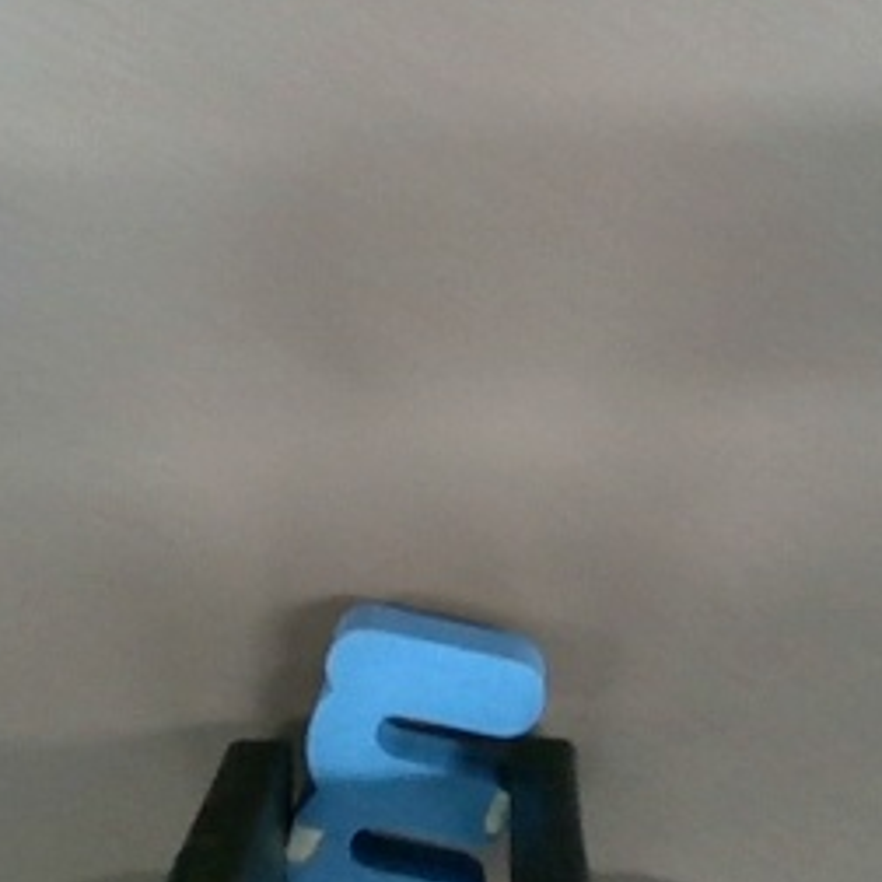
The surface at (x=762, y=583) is 0 mm above the table.
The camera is 152 mm above the table.
